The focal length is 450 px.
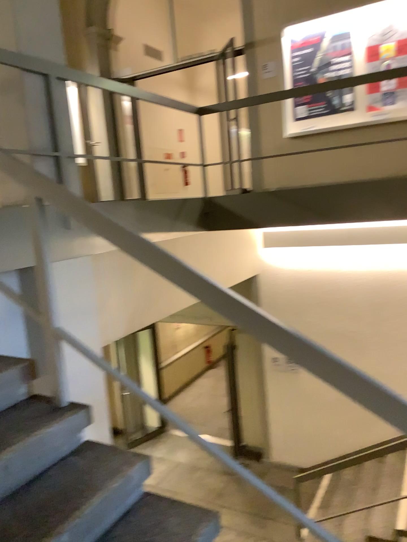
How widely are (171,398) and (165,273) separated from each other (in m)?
0.52

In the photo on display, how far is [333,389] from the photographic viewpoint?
128cm

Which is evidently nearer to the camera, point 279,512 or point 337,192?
point 279,512

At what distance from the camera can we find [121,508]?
1.62 metres

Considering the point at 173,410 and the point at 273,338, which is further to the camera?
the point at 173,410

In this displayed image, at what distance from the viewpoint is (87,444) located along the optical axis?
6.02 ft

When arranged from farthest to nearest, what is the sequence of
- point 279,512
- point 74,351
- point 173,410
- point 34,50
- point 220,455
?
point 34,50
point 74,351
point 173,410
point 279,512
point 220,455

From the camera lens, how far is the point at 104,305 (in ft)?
12.7

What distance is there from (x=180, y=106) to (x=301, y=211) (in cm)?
152

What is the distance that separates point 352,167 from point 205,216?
57.0 inches

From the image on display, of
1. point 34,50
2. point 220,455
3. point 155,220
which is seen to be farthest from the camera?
point 155,220

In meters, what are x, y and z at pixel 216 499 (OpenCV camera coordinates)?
(0.05, 0.84, 1.60)

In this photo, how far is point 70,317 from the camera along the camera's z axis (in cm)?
316

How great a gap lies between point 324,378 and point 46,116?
2379 millimetres

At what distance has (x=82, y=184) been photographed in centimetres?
313

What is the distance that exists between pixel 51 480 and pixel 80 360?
45cm

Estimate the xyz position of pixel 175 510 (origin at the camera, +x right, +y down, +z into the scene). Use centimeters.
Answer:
(-10, 90, 164)

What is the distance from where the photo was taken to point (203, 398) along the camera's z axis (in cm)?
159

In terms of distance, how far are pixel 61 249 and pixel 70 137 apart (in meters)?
0.74

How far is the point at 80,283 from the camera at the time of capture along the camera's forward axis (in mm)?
3191

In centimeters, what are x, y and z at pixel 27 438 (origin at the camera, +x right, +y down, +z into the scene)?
(-61, 61, 157)

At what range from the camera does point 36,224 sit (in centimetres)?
221

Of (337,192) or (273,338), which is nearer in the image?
(273,338)
